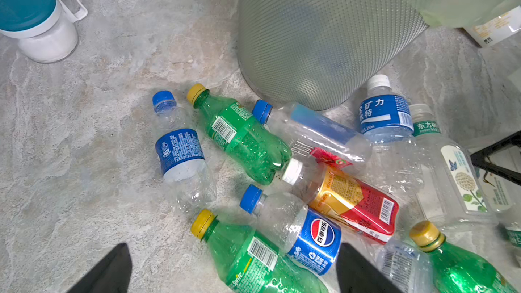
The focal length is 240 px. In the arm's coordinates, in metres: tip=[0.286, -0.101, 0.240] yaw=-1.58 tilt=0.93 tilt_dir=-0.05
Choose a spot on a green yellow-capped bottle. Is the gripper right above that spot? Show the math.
Green yellow-capped bottle: at (469, 281)
Spot straight below the gripper: (221, 248)
Gap right in the image ≈ 0.267 m
Gap up in the image ≈ -0.032 m
Image right, in the arm's axes = (cos(yaw), sin(yaw)) = (cos(-1.58), sin(-1.58)) = (-0.009, -1.000)
Image up, in the arm's axes = (-sin(yaw), cos(yaw)) = (1.000, -0.009)
Move = gap right * image right + gap up * image up = 0.267 * (-0.009, -1.000) + (-0.032) * (1.000, -0.009) = (-0.034, -0.267) m
Target = tip + move = (0.286, -0.101) + (-0.034, -0.267) = (0.252, -0.368) m
Distance to move = sqrt((-0.034)^2 + (-0.267)^2) = 0.269 m
Lined up (within 0.02 m)? 0.269 >= 0.02, so no
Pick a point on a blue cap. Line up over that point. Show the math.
Blue cap: at (251, 196)
Spot straight below the gripper: (221, 248)
Gap right in the image ≈ 0.036 m
Gap up in the image ≈ 0.052 m
Image right, in the arm's axes = (cos(yaw), sin(yaw)) = (cos(-1.58), sin(-1.58)) = (-0.009, -1.000)
Image up, in the arm's axes = (-sin(yaw), cos(yaw)) = (1.000, -0.009)
Move = gap right * image right + gap up * image up = 0.036 * (-0.009, -1.000) + 0.052 * (1.000, -0.009) = (0.052, -0.036) m
Target = tip + move = (0.286, -0.101) + (0.052, -0.036) = (0.338, -0.137) m
Distance to move = sqrt(0.052^2 + (-0.036)^2) = 0.063 m
Lined up already (within 0.02 m)? 0.063 >= 0.02, so no
